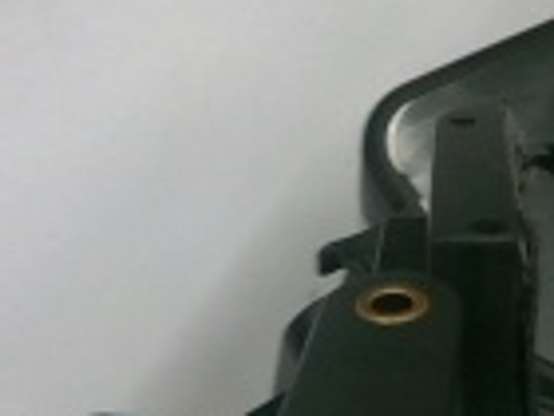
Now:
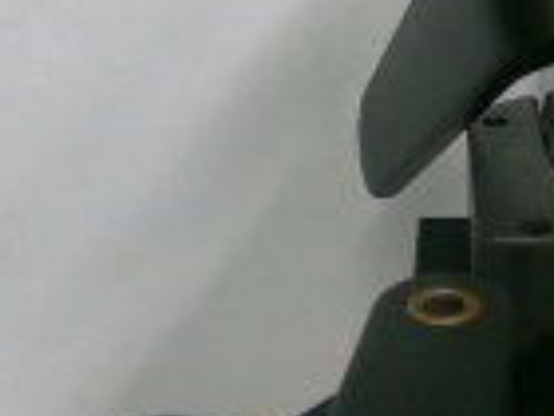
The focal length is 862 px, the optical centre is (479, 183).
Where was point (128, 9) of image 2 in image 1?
[72, 306]
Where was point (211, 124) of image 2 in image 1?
[121, 374]
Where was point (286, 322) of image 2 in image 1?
out of view
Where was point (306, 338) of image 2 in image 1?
out of view
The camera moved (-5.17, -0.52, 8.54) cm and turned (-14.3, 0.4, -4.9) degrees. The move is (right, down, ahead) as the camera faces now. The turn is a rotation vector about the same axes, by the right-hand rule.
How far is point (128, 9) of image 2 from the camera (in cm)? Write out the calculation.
In image 1: (72, 306)
Lens distortion: small
Corrected for the turn = (72, 306) rotated by (14.3, -0.4, 4.9) degrees = (64, 54)
Parallax in x = 64 - 128 = -64 px
Pixels from centre = 64 - 479 = -415 px
Depth = (focal length * move right - pixels from centre * move ahead) / parallax = (862 * (-5.17) - (-415) * 8.54) / (-64) = (-4456.54 - (-3544.1)) / (-64) = -912.44 / (-64) = 14.3 cm
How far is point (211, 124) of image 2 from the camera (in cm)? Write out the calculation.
In image 1: (121, 374)
Lens distortion: small
Corrected for the turn = (121, 374) rotated by (14.3, -0.4, 4.9) degrees = (115, 125)
Parallax in x = 115 - 211 = -96 px
Pixels from centre = 115 - 479 = -364 px
Depth = (focal length * move right - pixels from centre * move ahead) / parallax = (862 * (-5.17) - (-364) * 8.54) / (-96) = (-4456.54 - (-3108.56)) / (-96) = -1347.98 / (-96) = 14.0 cm
